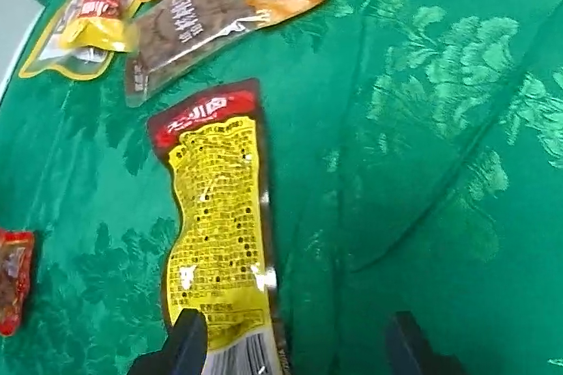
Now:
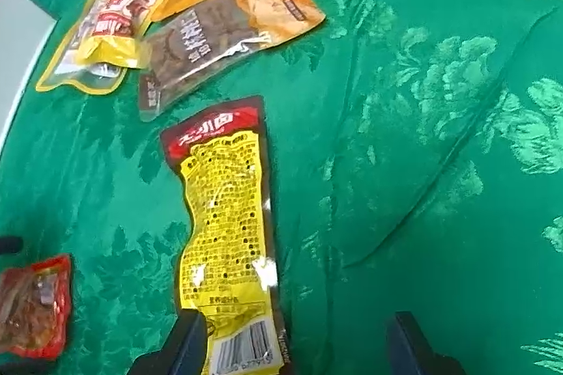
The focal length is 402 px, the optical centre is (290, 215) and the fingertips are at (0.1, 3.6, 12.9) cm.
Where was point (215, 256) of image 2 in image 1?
[206, 257]
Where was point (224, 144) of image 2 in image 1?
[217, 131]
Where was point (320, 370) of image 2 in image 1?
out of view
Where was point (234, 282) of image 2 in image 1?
[228, 286]
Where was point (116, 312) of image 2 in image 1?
[100, 317]
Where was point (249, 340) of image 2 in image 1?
[245, 353]
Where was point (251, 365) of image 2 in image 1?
out of view
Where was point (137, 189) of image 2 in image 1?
[122, 181]
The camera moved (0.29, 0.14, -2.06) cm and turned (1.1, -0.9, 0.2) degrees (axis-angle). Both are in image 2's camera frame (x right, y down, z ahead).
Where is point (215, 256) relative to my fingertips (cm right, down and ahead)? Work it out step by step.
Match in image 1: (206, 257)
Lens distortion: small
Corrected for the turn = (206, 257) rotated by (-1.1, 0.9, -0.2) degrees = (213, 265)
Shift in y = 265 - 256 = 9 px, too small to triangulate
Depth by eye ≈ 18.5 cm
Right of the camera = (x - centre x) * depth / focal length = (215 - 290) * 18.5 / 402 = -3.5 cm
Down from the camera = (y - centre y) * depth / focal length = (256 - 215) * 18.5 / 402 = 1.9 cm
Offset = (right, down, depth) - fingertips = (-3.5, 1.9, 18.5) - (0.1, 3.6, 12.9) = (-3.6, -1.7, 5.6) cm
Would the fingertips close on that exact spot? no
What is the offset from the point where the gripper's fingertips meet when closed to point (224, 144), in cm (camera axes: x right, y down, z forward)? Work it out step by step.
Match in image 1: (217, 131)
Lens distortion: small
Corrected for the turn = (217, 131) rotated by (-1.1, 0.9, -0.2) degrees = (223, 139)
Shift in y = 139 - 144 = -5 px, too small to triangulate
Depth by eye ≈ 20.3 cm
Right of the camera = (x - centre x) * depth / focal length = (224 - 290) * 20.3 / 402 = -3.3 cm
Down from the camera = (y - centre y) * depth / focal length = (144 - 215) * 20.3 / 402 = -3.6 cm
Offset = (right, down, depth) - fingertips = (-3.3, -3.6, 20.3) - (0.1, 3.6, 12.9) = (-3.4, -7.2, 7.4) cm
Would the fingertips close on that exact spot? no
